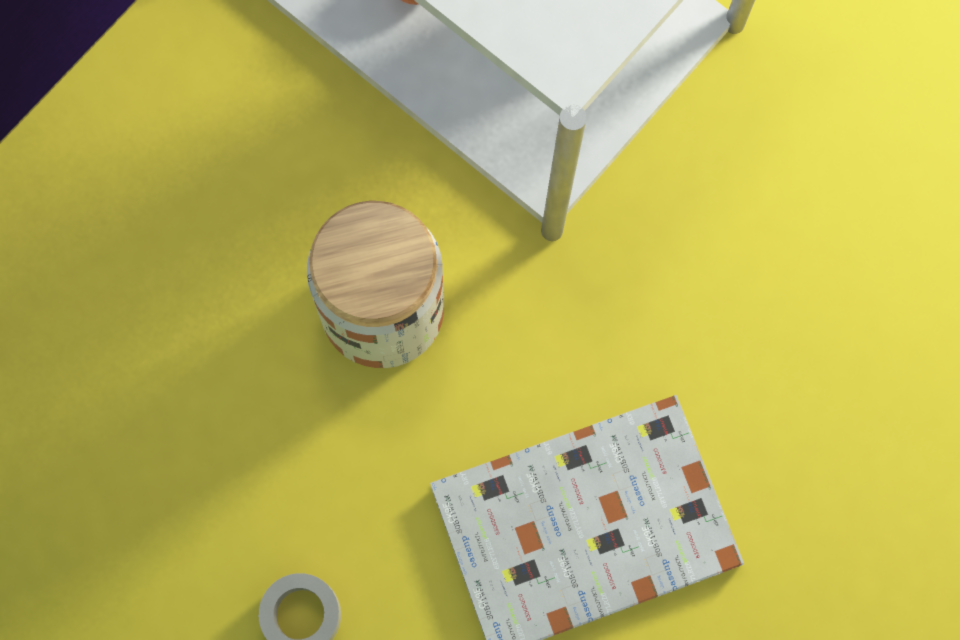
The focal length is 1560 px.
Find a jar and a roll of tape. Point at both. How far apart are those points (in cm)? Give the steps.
Jar: pixel (377, 283), depth ≈ 92.5 cm
Roll of tape: pixel (289, 587), depth ≈ 97.9 cm
Difference across the image ≈ 19.9 cm
Depth difference = 97.9 - 92.5 = 5.4 cm
Straight-line distance = sqrt(difference across the image^2 + depth difference^2) = sqrt(19.9^2 + 5.4^2) = 20.6 cm
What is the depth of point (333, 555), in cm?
100.3
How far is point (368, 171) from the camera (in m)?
1.067
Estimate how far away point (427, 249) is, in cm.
93.1
